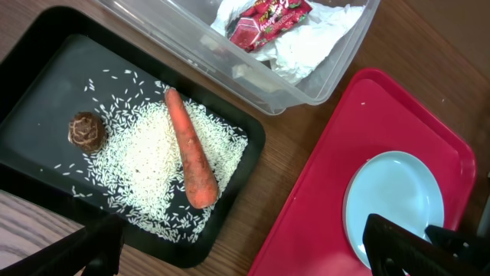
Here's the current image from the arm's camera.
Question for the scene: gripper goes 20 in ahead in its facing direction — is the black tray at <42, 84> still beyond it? no
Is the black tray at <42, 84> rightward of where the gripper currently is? no
